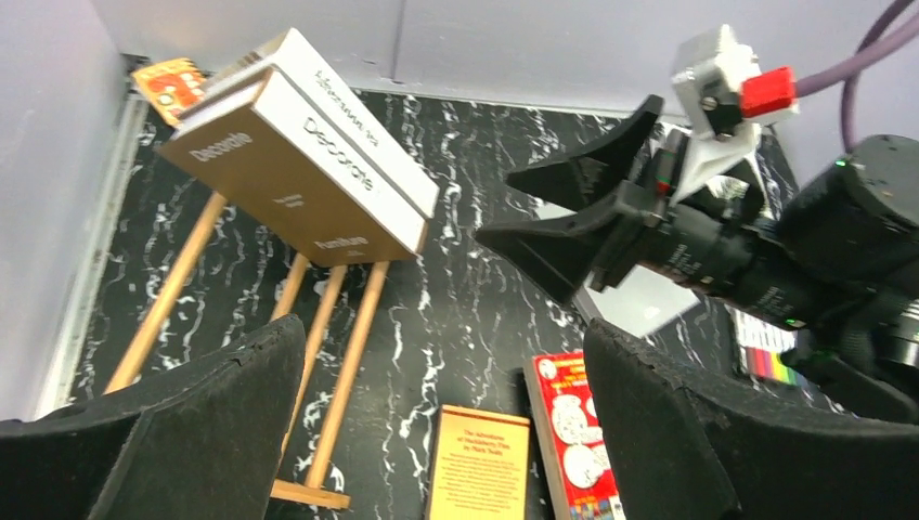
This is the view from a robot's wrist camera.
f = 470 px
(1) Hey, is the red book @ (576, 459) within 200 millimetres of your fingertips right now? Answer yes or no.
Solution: No
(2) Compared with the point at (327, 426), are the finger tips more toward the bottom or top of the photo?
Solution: Top
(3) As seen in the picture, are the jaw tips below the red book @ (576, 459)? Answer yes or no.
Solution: No
